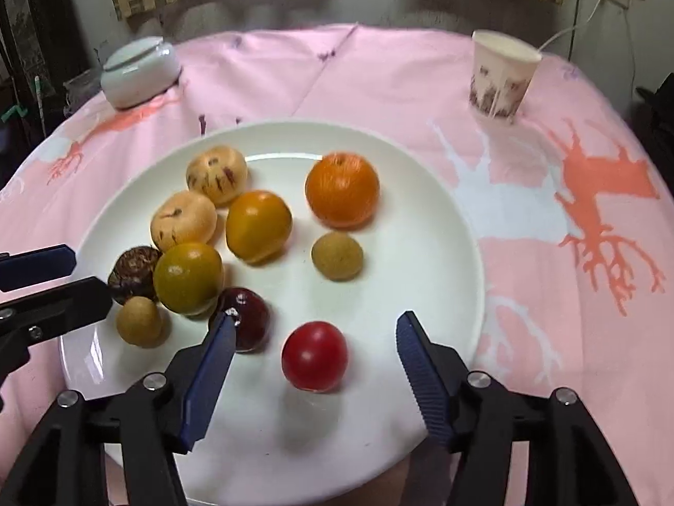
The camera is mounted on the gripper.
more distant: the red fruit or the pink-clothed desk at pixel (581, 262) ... the pink-clothed desk
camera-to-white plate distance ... 18.1cm
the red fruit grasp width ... 2.9cm
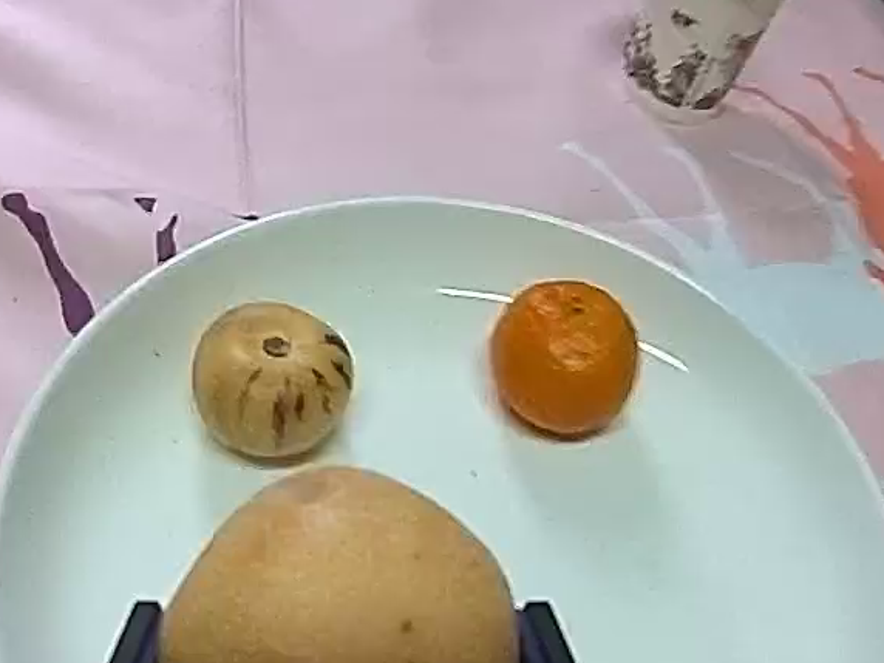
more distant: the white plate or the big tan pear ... the white plate
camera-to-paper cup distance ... 37.7cm
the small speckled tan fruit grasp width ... 4.5cm
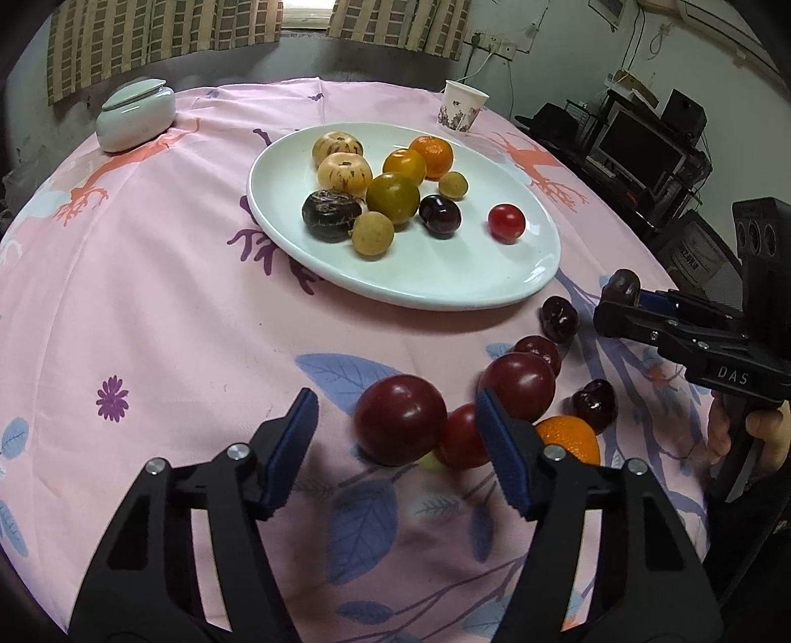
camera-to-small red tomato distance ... 11.9cm
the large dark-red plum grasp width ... 3.9cm
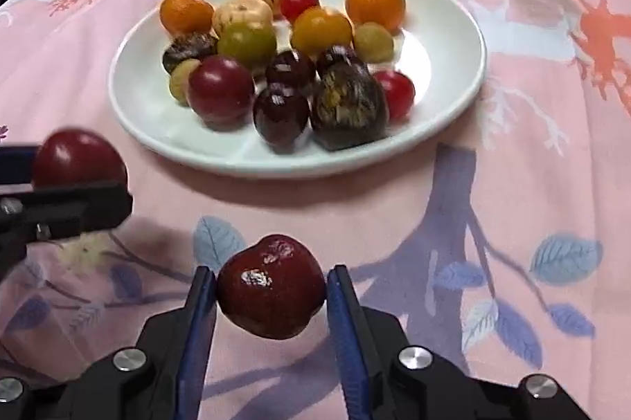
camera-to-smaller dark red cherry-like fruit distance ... 11.6cm
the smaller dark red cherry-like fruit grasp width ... 3.0cm
